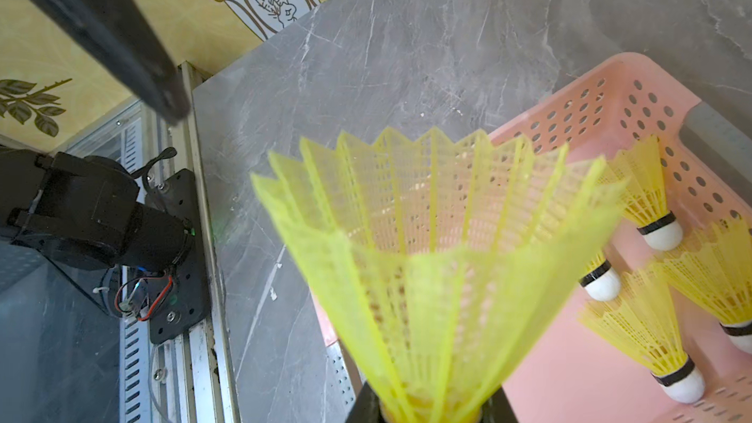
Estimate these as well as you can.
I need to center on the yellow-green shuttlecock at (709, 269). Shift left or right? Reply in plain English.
My answer: right.
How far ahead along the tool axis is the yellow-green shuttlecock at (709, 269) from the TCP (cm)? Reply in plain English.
It's 13.7 cm.
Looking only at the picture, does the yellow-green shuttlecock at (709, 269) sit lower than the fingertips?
No.
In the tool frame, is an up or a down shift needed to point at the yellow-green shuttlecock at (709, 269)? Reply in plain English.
Go down.
